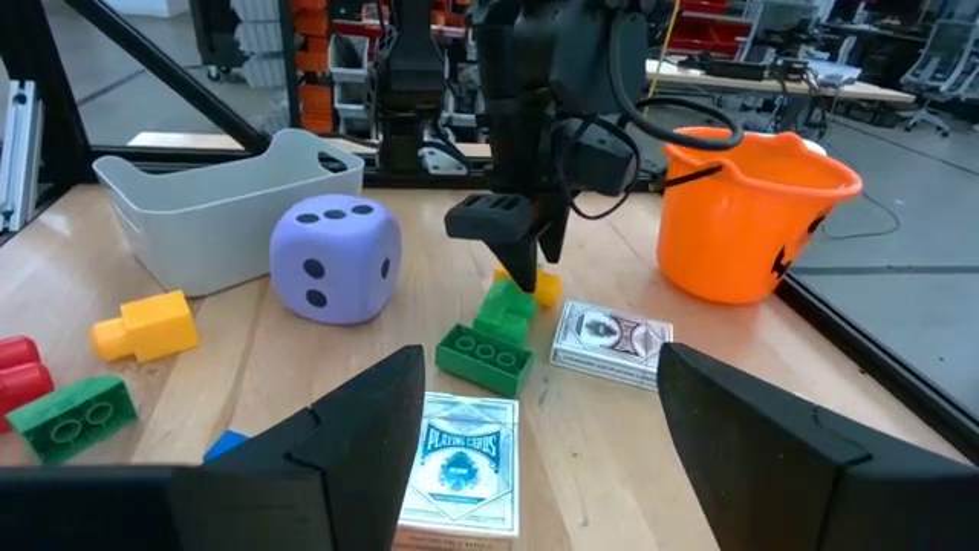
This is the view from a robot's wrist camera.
To line up with the purple die @ (334, 254), the gripper should sidestep left.
Since the purple die @ (334, 254) won't move, the green studded plastic block @ (508, 308) must go to the left in the image to meet it.
